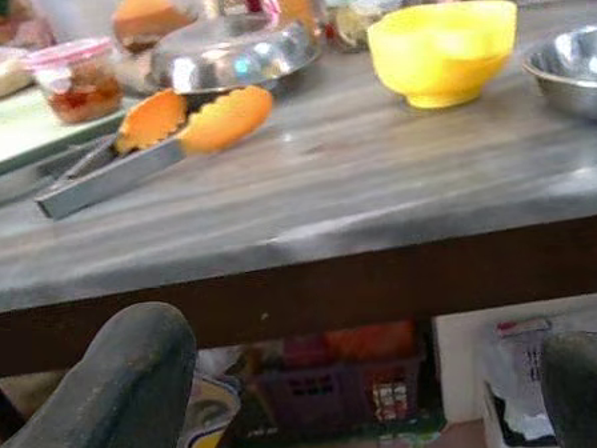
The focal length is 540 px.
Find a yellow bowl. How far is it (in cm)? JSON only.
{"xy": [441, 50], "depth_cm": 34.7}
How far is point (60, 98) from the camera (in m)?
0.466
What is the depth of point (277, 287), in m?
0.297
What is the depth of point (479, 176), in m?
0.289
